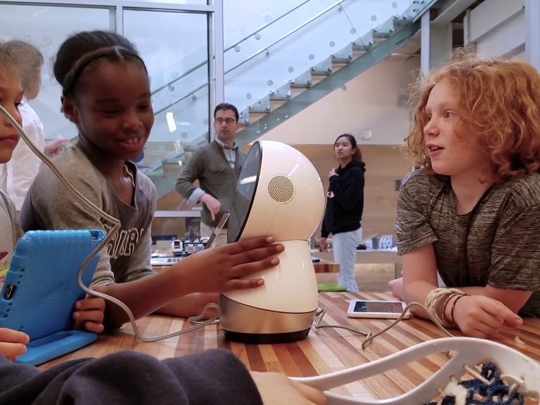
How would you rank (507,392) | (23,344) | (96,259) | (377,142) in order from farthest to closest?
1. (377,142)
2. (96,259)
3. (23,344)
4. (507,392)

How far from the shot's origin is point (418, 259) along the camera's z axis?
38.7 inches

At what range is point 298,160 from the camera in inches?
30.8

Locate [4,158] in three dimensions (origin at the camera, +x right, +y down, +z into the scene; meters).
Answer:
(-0.43, -0.07, 0.78)

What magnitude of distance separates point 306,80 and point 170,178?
1827 millimetres

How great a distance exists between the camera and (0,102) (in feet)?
2.53

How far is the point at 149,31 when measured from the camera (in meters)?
4.32

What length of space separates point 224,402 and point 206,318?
0.64 m

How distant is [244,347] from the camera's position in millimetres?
697

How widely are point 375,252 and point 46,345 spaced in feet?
14.8

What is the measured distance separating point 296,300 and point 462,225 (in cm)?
42

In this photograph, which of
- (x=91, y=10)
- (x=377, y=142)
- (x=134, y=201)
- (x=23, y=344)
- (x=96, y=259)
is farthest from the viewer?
(x=377, y=142)

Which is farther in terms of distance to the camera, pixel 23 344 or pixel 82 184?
pixel 82 184

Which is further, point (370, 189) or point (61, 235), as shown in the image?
point (370, 189)

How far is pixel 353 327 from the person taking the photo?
80 cm

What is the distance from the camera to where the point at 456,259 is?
0.98 metres

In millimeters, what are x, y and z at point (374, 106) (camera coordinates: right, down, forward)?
(1389, -1276, 6312)

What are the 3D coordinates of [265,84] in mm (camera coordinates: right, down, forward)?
(-42, -1206, 4890)

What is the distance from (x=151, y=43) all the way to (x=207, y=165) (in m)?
1.68

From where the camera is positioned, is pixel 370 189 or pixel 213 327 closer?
pixel 213 327

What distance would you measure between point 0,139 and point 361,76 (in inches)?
235

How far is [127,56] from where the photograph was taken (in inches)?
37.5

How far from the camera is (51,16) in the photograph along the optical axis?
14.1 ft
